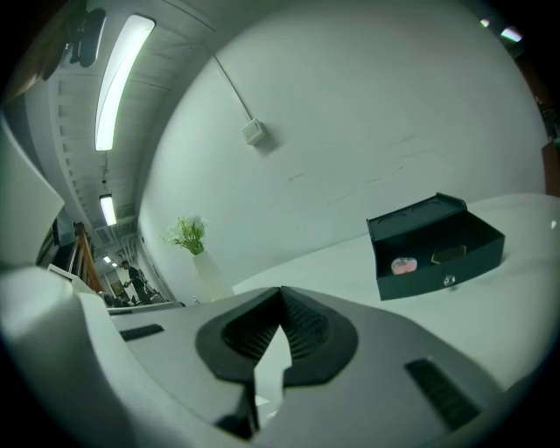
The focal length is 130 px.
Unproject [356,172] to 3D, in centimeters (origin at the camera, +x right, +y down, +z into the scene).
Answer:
(27.2, -17.7, 41.4)

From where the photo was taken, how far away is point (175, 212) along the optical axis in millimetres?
1003

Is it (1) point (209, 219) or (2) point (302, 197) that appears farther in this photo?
(1) point (209, 219)

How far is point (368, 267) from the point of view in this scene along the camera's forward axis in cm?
28.4

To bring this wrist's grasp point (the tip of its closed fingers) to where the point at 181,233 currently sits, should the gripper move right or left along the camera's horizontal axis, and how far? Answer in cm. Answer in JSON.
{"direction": "left", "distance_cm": 24.5}

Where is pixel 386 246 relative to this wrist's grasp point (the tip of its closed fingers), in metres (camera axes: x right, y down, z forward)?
(0.251, 0.001, 0.147)

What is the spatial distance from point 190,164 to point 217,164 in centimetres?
29.7

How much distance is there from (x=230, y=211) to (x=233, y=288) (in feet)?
1.30

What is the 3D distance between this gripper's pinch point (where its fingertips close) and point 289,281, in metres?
0.34

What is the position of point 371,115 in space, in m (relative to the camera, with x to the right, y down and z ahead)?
(0.322, -0.378, 0.330)

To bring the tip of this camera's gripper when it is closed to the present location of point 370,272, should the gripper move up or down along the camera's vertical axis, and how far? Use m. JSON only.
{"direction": "down", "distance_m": 0.065}

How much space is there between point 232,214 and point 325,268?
0.55 metres

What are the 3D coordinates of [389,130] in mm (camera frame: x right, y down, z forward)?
(380, -317, 321)

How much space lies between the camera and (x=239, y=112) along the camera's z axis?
1.722ft

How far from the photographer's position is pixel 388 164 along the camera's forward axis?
359mm

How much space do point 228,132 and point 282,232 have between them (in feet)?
1.90

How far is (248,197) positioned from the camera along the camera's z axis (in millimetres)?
628

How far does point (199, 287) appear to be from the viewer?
127.4 cm

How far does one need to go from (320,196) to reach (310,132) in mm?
250

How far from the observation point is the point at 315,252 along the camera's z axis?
536 millimetres

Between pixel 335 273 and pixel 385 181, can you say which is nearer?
pixel 335 273

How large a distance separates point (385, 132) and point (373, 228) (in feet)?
1.14

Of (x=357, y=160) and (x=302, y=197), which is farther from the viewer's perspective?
(x=302, y=197)

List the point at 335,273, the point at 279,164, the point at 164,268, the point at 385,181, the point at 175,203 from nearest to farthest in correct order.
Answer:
the point at 335,273, the point at 385,181, the point at 279,164, the point at 175,203, the point at 164,268

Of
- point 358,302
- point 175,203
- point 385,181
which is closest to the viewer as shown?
point 358,302

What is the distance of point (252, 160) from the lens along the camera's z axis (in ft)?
1.86

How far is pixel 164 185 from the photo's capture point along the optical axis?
1.01 meters
